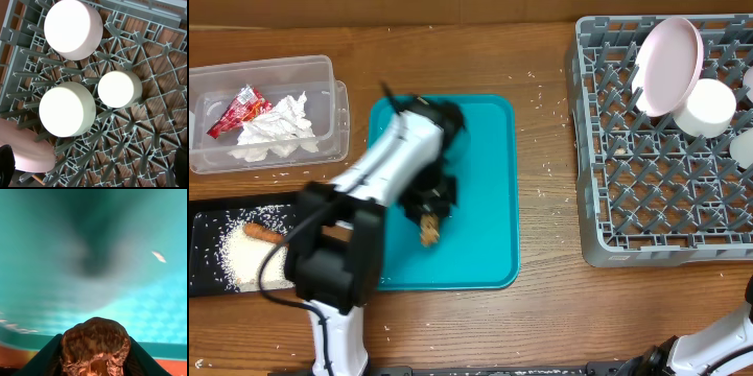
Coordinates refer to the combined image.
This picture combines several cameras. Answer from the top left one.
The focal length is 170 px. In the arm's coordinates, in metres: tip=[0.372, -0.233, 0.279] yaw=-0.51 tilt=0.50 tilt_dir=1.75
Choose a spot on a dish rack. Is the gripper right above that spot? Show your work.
Dish rack: at (173, 93)
Where the gripper would land: (136, 104)
Offset right in the image ≈ 0.068 m
Offset up in the image ≈ 0.021 m
Image right, in the arm's axes = (cos(yaw), sin(yaw)) = (cos(-0.51), sin(-0.51)) = (0.873, -0.488)
Image up, in the arm's axes = (-sin(yaw), cos(yaw)) = (0.488, 0.873)
Move = offset right × image right + offset up × image up = 0.068 × (0.873, -0.488) + 0.021 × (0.488, 0.873) = (0.070, -0.015) m
Target = tip + move = (0.372, -0.233) + (0.070, -0.015) = (0.442, -0.248) m
Length of the move = √(0.070² + (-0.015)²) = 0.072 m
Lined up (within 0.02 m)? 0.072 ≥ 0.02, so no
